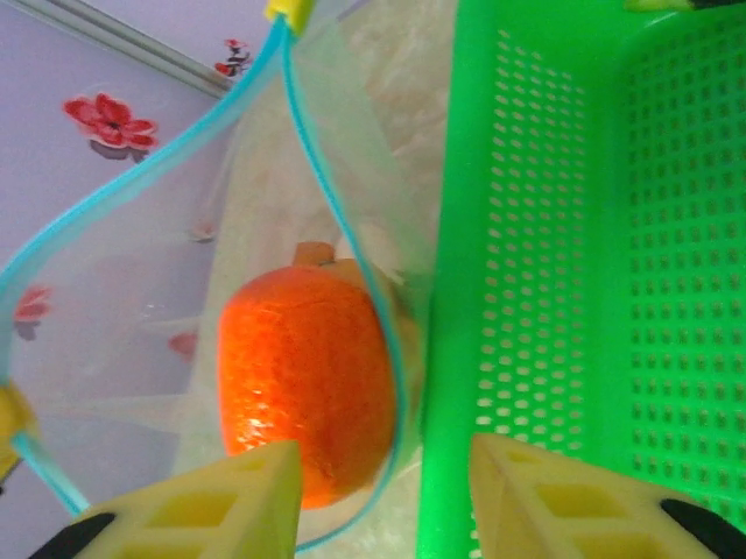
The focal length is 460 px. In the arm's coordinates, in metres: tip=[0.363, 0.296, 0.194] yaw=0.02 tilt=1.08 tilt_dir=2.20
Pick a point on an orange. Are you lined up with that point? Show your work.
Orange: pixel (304, 369)
Where the gripper would land, going straight down: (664, 450)
Gap right in the image ≈ -0.016 m
Gap up in the image ≈ 0.019 m
Image right, in the arm's axes = (cos(yaw), sin(yaw)) = (cos(0.02), sin(0.02)) = (1.000, 0.020)
Image up, in the arm's axes = (-sin(yaw), cos(yaw)) = (-0.020, 1.000)
Move = gap right * image right + gap up * image up = -0.016 * (1.000, 0.020) + 0.019 * (-0.020, 1.000) = (-0.016, 0.019) m
Goal = tip + move = (0.363, 0.296) + (-0.016, 0.019) = (0.347, 0.315) m
Distance to move = sqrt((-0.016)^2 + 0.019^2) = 0.025 m
Lined up (within 0.02 m)? 0.025 >= 0.02, so no
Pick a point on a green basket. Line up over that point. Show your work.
Green basket: pixel (589, 326)
Where the gripper would land, going straight down: (664, 450)
Gap right in the image ≈ -0.016 m
Gap up in the image ≈ 0.058 m
Image right, in the arm's axes = (cos(yaw), sin(yaw)) = (cos(0.02), sin(0.02)) = (1.000, 0.020)
Image up, in the arm's axes = (-sin(yaw), cos(yaw)) = (-0.020, 1.000)
Move = gap right * image right + gap up * image up = -0.016 * (1.000, 0.020) + 0.058 * (-0.020, 1.000) = (-0.017, 0.058) m
Goal = tip + move = (0.363, 0.296) + (-0.017, 0.058) = (0.346, 0.354) m
Distance to move = sqrt((-0.017)^2 + 0.058^2) = 0.060 m
Lined up before the move (within 0.02 m)? 0.060 >= 0.02, so no
